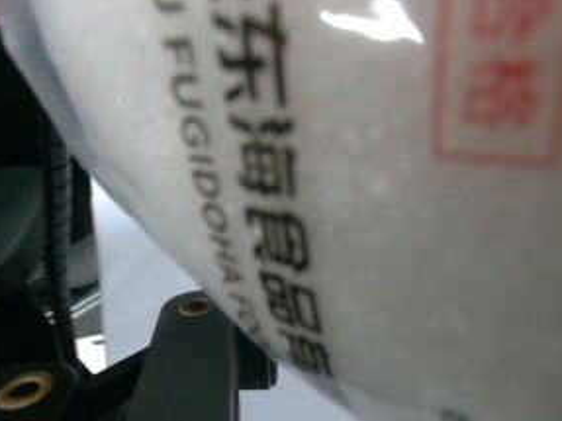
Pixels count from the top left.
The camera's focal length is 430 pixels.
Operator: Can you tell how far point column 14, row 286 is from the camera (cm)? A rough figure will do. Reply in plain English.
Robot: 23 cm or so.
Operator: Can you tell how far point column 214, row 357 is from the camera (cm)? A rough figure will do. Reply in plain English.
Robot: 8 cm or so.
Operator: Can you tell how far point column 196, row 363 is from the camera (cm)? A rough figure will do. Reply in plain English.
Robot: 7 cm or so.
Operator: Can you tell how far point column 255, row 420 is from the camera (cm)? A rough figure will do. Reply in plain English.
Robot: 19 cm or so.
